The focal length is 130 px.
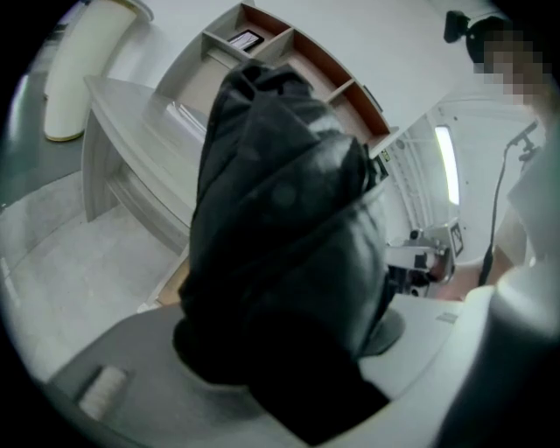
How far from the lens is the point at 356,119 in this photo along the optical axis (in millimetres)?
471

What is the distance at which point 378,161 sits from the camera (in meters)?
3.035

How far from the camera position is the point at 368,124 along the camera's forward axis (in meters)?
0.463

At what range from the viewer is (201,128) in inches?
14.30

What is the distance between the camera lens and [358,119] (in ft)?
1.541

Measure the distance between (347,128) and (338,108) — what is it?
99 millimetres

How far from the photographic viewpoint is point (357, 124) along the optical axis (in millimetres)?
482

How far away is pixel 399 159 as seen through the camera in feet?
8.221

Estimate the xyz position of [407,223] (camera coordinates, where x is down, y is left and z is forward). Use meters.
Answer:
(-0.033, -4.405, 3.712)

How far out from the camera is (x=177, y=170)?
0.704 ft

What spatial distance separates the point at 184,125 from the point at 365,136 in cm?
76.3

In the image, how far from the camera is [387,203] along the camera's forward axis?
3.535 metres

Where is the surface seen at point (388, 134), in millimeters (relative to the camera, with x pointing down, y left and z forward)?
(-370, -429, 391)

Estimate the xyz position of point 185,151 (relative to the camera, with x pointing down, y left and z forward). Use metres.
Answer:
(-0.189, 0.254, 0.270)
